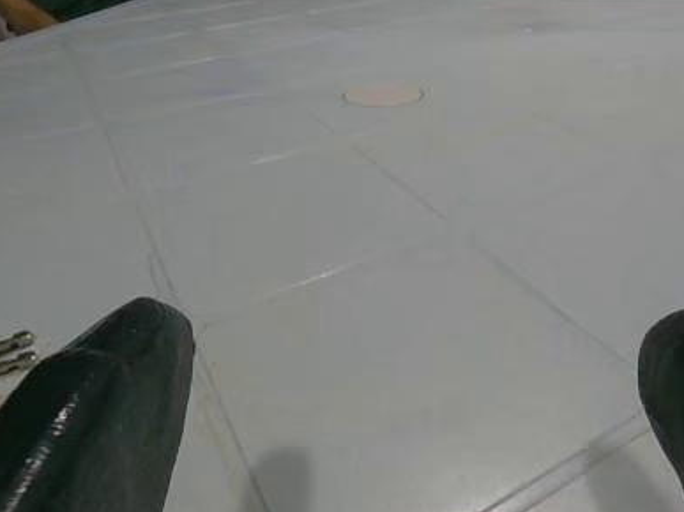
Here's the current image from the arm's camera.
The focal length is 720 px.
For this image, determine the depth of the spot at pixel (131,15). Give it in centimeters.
75.1 cm from the camera.

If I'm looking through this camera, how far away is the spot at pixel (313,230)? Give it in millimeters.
It's 279 mm away.

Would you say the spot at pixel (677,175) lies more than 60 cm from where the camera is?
no

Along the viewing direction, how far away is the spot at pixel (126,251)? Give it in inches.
That's 10.7 in.

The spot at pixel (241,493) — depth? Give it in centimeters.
Approximately 16.1 cm.

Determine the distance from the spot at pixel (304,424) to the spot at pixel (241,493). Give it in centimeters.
About 2.6 cm apart.

